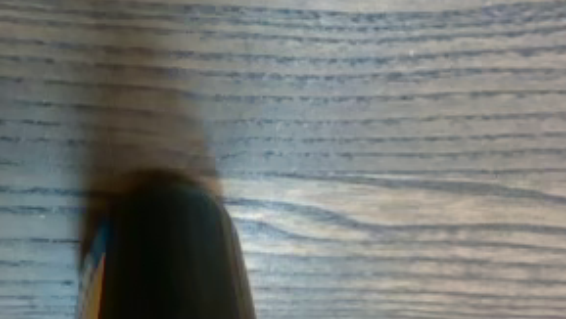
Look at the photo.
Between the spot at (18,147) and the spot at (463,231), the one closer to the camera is the spot at (18,147).
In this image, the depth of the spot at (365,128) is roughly 0.150m.
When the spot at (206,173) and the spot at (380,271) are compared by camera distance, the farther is the spot at (380,271).
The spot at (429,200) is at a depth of 0.165m.
